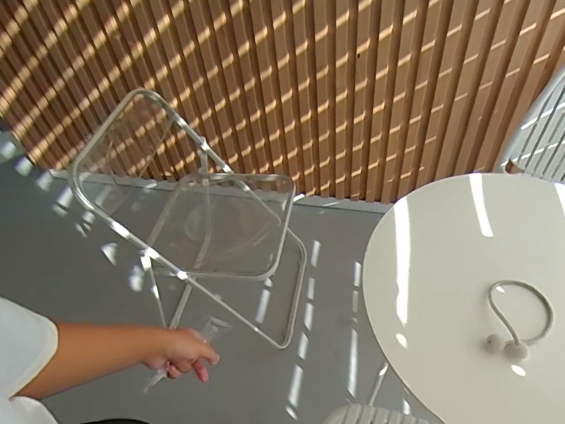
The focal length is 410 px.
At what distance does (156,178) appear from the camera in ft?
5.57

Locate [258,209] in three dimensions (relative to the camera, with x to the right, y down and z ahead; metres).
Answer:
(-0.110, -0.014, 1.904)

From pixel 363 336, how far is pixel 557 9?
3.525 feet

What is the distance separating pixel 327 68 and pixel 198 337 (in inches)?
38.85

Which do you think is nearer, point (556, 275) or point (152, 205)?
point (556, 275)

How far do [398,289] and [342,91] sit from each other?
81.5 cm

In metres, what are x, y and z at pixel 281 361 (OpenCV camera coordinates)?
(0.000, 0.472, 1.296)

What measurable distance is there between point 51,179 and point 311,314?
1186mm

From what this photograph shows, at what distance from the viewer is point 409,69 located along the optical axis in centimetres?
122.8

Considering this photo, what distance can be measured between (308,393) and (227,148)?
2.945 feet

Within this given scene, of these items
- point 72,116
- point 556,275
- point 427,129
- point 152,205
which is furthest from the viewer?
point 152,205

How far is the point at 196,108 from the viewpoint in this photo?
1.46 m

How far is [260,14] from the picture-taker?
48.93 inches

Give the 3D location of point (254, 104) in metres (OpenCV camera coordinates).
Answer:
(-0.095, -0.371, 1.424)

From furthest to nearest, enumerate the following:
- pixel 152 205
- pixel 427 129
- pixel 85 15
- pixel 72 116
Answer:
pixel 152 205 → pixel 72 116 → pixel 427 129 → pixel 85 15

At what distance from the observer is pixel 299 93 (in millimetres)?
1362

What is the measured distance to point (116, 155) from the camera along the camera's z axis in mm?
1603

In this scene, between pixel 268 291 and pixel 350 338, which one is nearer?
pixel 350 338

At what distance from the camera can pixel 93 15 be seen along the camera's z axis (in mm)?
1222

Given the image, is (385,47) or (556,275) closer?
(556,275)

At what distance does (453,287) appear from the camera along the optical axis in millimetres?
706

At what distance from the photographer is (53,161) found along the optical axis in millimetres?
1654

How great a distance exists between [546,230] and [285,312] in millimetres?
873
